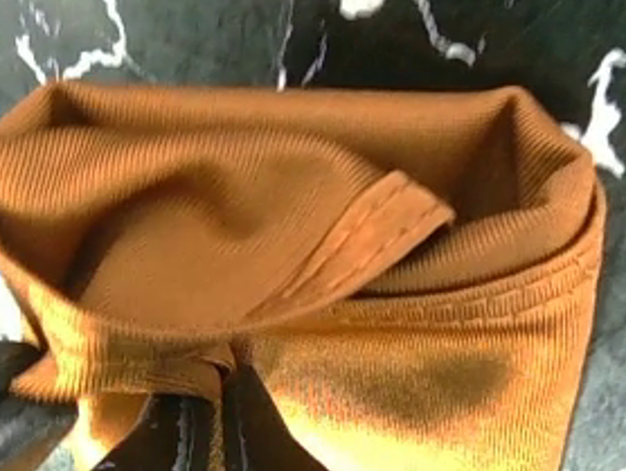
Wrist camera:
What is the distance between the spot at pixel (120,219) and the spot at pixel (512,384), measured point to point (metres)? Leave out the unit.
Answer: 0.061
What's the z-distance of the spot at pixel (514,467) from the camera (metres)? Leave out the unit.
Answer: 0.138
Determine whether the spot at pixel (120,219) is located at a distance greater than 0.19m from the camera. Yes or no?
Answer: no
How much is the distance from the spot at pixel (359,291) to the spot at pixel (514,467) (metres)? Leave out the unit.
Answer: 0.039
How far away from the viewer does the spot at pixel (512,384) sit (metres)? Leave out the unit.
Answer: 0.130
The spot at pixel (75,201) — depth (metres)? Leave out the unit.
Answer: 0.114
Estimate the camera's range to the spot at pixel (347,253). I need it in metres. Leave out the unit.
Answer: 0.118
How distant is the spot at pixel (167,406) from the spot at pixel (75,201) (metres)? Leave out the unit.
Answer: 0.030
